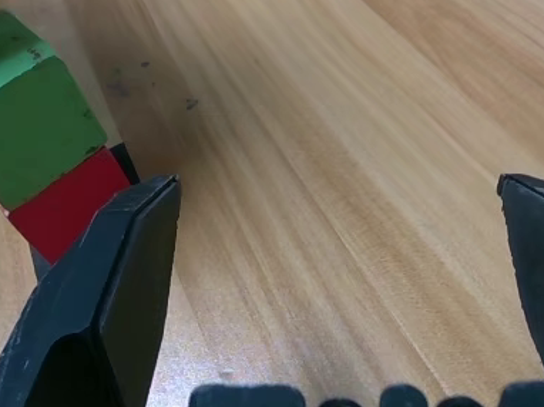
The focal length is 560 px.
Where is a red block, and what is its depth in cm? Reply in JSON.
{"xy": [53, 219], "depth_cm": 19.5}
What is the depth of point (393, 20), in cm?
27.7
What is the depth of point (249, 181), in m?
0.224
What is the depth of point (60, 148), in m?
0.179
